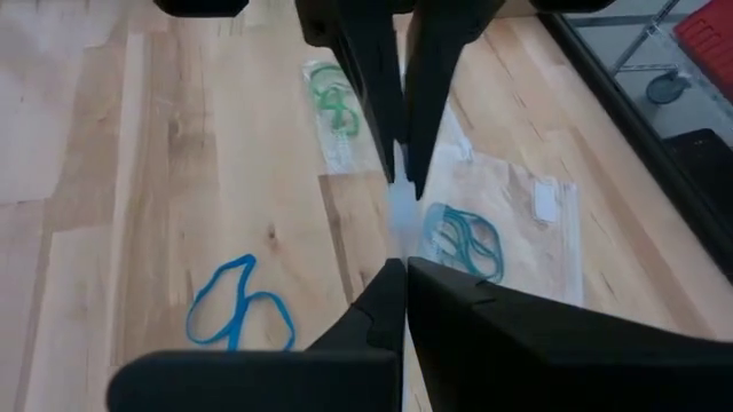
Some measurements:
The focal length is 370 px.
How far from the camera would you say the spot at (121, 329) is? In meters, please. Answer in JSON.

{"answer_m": 0.269}

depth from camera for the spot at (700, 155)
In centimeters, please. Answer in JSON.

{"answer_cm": 64.2}

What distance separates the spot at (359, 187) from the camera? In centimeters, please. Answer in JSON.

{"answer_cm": 35.3}

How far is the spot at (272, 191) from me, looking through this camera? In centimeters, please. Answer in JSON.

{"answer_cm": 34.0}

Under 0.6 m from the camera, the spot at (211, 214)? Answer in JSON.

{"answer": true}

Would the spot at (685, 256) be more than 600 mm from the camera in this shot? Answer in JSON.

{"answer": false}

